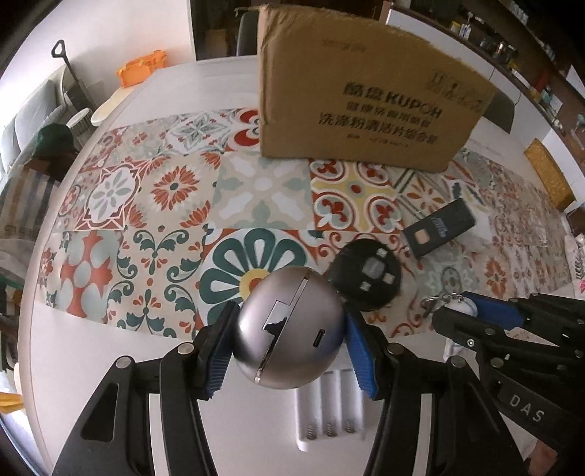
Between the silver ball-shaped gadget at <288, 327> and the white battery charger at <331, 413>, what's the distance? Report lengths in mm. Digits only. 88
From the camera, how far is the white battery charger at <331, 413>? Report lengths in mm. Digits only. 121
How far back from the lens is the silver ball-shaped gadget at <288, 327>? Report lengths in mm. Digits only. 92
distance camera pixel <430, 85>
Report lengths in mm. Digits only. 124
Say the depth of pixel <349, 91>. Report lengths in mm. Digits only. 143
